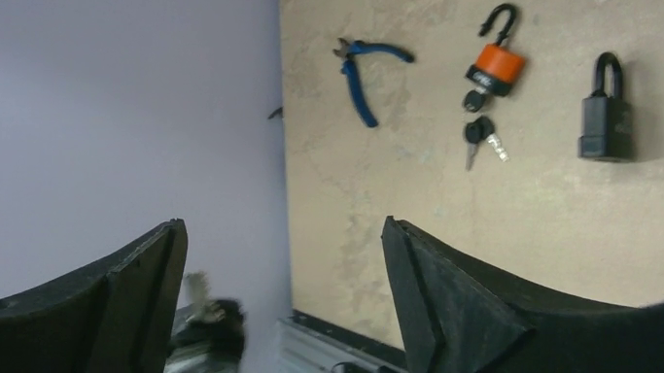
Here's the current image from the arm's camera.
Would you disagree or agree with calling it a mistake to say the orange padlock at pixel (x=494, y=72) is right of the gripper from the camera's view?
Disagree.

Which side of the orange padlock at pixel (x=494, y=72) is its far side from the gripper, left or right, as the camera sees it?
Right.

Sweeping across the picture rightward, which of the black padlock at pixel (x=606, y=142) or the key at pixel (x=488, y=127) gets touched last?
The black padlock.

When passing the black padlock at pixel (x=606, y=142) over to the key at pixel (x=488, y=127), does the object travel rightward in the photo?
No.

